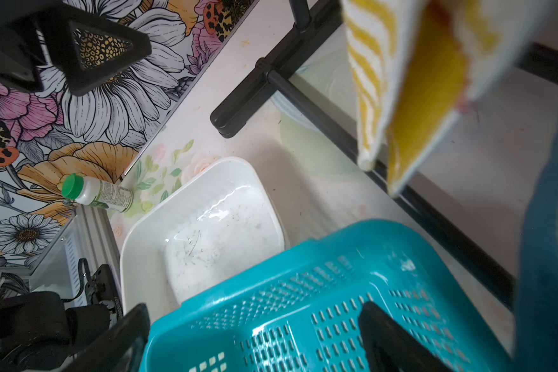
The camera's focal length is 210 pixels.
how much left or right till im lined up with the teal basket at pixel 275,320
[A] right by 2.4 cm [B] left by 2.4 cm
[A] right by 2.4 cm
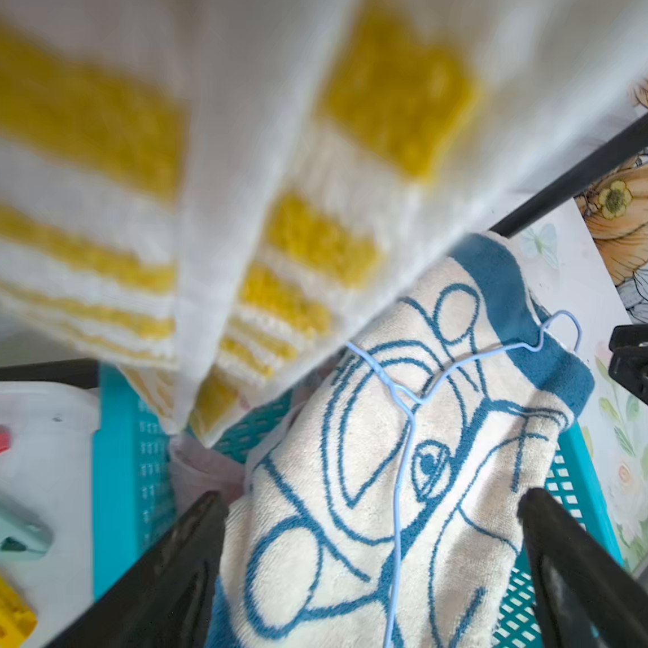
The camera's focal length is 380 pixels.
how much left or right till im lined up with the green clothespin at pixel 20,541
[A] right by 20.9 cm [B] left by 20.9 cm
[B] left by 20.9 cm
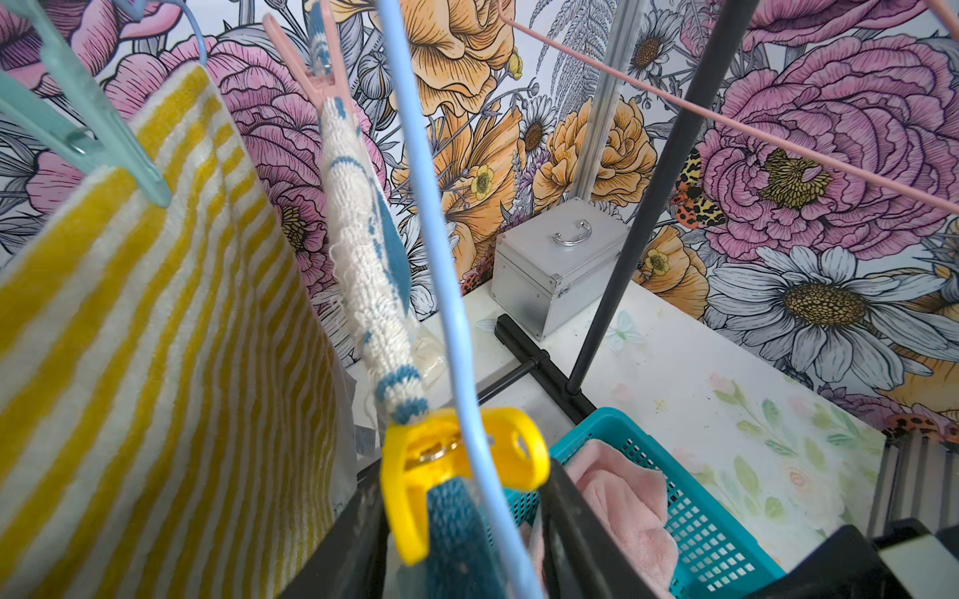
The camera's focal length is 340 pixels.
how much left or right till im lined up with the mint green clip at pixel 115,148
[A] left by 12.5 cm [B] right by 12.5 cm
[A] left by 12.5 cm
